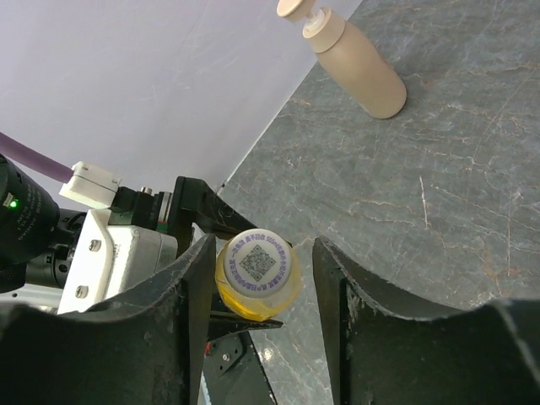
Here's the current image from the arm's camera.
Report the depth value at the white cap at x=257, y=263.
Answer:
The camera is 13.8 cm from the white cap at x=257, y=263.
Report the depth value at the beige pump-top soap bottle at x=348, y=55.
Answer:
The camera is 38.4 cm from the beige pump-top soap bottle at x=348, y=55.
I need the width of the white cap at x=257, y=263.
Answer:
About 2.9 cm across.
